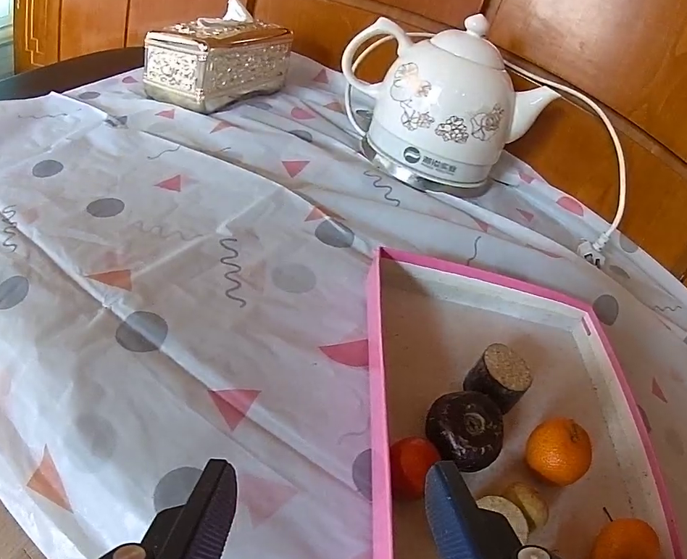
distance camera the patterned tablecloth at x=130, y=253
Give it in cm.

27.6 cm

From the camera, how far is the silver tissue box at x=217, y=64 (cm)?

45.6 cm

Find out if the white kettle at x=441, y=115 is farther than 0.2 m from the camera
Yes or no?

yes

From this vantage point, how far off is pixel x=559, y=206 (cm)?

50.2 cm

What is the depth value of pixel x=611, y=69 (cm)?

42.3 cm

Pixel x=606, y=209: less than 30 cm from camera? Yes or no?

no

